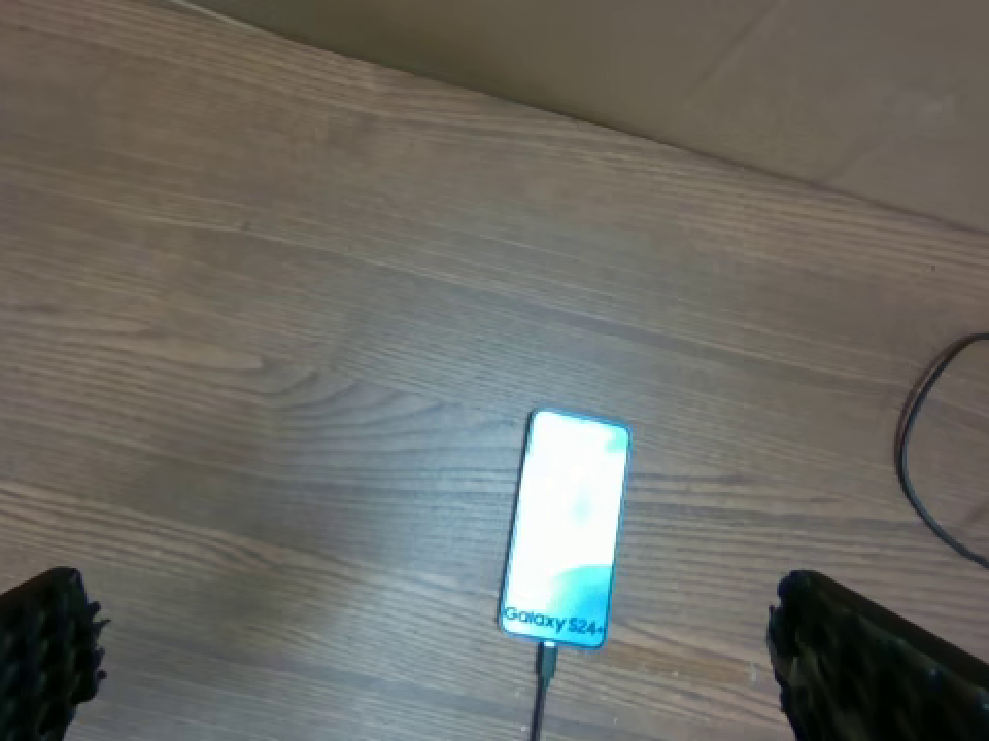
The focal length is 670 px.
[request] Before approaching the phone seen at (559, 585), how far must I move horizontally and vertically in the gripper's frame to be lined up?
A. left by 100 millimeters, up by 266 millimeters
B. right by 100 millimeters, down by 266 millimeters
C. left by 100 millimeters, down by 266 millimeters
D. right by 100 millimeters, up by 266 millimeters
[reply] B
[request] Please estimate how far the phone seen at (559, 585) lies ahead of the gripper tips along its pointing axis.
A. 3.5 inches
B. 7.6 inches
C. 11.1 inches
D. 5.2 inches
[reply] C
